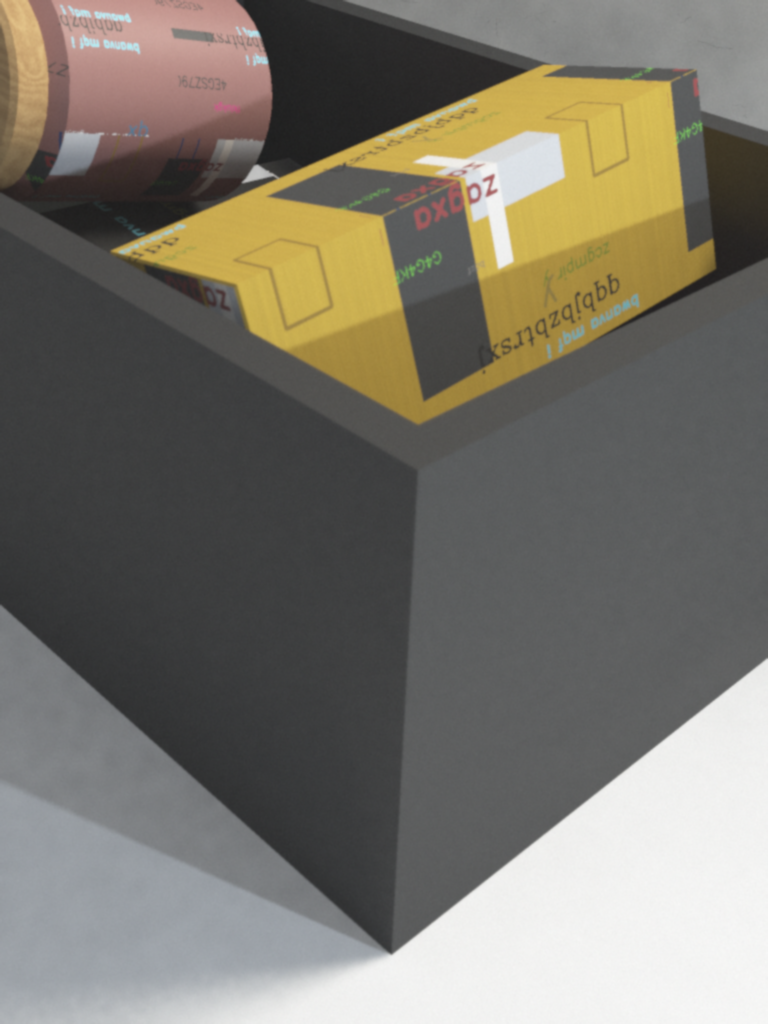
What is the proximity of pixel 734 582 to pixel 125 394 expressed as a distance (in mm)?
213

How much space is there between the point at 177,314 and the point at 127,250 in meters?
0.068

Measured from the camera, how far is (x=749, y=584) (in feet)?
1.519

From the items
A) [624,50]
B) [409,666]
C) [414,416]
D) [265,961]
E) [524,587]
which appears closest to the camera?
[409,666]

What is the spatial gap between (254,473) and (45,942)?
6.24 inches

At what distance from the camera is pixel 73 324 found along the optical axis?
389 millimetres

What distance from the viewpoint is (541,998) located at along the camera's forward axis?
383mm

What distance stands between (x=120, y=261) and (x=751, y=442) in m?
0.198

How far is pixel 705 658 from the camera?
46.4 centimetres

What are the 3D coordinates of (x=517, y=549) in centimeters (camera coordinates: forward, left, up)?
(34.2, -3.4, -1.0)

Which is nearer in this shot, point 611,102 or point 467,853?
point 467,853

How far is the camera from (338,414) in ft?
1.034

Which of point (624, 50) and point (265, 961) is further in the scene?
point (624, 50)

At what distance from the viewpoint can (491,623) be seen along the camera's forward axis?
1.144ft

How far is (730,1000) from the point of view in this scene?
38.4cm

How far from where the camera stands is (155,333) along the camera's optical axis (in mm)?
357

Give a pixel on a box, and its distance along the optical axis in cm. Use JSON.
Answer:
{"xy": [463, 236], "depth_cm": 40.8}

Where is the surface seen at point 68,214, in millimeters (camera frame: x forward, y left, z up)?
(526, 124, 117)
